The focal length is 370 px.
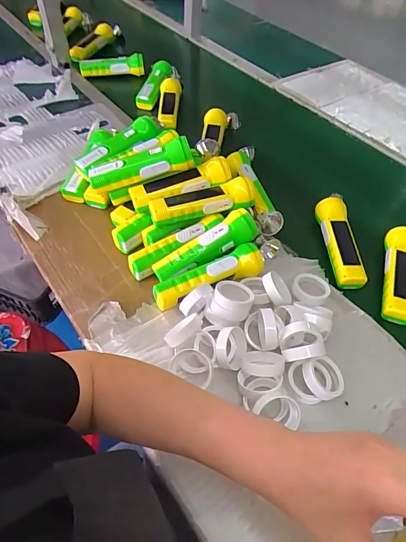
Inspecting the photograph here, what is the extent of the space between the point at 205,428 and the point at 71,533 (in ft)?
0.419

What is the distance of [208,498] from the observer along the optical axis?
375 mm

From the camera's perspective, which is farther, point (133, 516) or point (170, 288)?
point (170, 288)

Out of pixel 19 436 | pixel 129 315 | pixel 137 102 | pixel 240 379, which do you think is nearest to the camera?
pixel 19 436

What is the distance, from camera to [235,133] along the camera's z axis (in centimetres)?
74.4

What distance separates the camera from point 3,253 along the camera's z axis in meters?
1.040

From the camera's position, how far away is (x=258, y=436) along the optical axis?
288 mm

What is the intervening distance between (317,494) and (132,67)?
2.342ft

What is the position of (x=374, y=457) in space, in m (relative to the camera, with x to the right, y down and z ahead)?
(0.116, 0.127, 0.249)

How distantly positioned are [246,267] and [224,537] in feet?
1.037

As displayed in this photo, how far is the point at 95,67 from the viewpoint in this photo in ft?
2.149

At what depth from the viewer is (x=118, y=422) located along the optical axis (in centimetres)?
33.2

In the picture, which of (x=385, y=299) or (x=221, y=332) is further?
(x=385, y=299)

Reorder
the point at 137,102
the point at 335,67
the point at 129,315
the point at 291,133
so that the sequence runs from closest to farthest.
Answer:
the point at 129,315
the point at 137,102
the point at 291,133
the point at 335,67

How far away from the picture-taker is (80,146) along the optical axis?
2.064 ft

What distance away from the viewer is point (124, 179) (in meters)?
0.507

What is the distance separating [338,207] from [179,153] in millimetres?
269

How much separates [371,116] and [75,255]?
0.686 m

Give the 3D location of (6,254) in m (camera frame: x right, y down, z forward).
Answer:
(-0.558, -0.046, 1.042)

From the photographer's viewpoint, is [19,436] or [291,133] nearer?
[19,436]

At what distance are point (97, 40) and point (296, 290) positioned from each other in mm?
564

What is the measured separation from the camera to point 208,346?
0.477 m

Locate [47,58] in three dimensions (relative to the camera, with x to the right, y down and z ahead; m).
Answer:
(-0.279, -0.382, 0.659)
